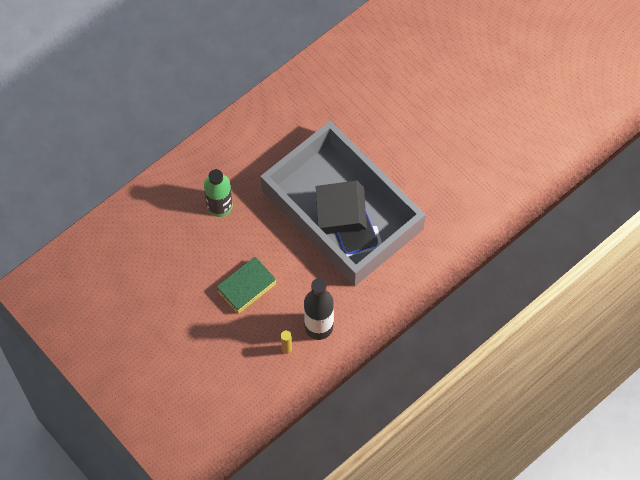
Looking through the camera, the sponge @ <246, 285> is about 3.52 meters away.
Looking through the camera, the spot at pixel <272, 283> is about 3.53 meters away.
Looking through the camera, the bottle @ <318, 311> is about 3.36 meters away.
